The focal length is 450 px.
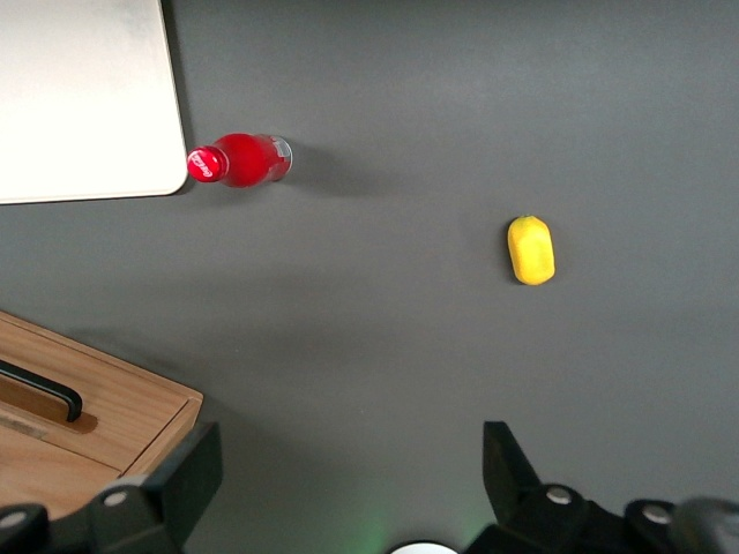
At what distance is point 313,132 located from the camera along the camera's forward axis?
51.0cm

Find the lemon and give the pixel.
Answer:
[531, 249]

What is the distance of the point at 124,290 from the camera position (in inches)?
22.80

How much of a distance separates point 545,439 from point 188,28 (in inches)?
26.67

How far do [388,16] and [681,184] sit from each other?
1.252ft

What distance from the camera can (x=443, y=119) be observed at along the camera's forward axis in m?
0.499

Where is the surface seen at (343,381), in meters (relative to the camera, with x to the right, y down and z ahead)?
(-0.042, 0.140, 0.600)

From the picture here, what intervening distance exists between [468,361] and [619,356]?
19.5 centimetres

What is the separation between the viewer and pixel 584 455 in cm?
61.7

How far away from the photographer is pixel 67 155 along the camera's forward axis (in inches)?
20.92

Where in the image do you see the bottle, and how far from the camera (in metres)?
(239, 159), 0.384 metres

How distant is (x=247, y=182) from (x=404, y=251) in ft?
0.692

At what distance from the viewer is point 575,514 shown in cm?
8.8

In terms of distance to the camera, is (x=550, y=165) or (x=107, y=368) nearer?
(x=550, y=165)

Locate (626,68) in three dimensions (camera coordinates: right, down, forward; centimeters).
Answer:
(27.2, -22.6, 47.7)

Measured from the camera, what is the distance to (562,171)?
0.509 m

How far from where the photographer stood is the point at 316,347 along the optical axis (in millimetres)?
588

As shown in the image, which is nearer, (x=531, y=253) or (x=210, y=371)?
(x=531, y=253)
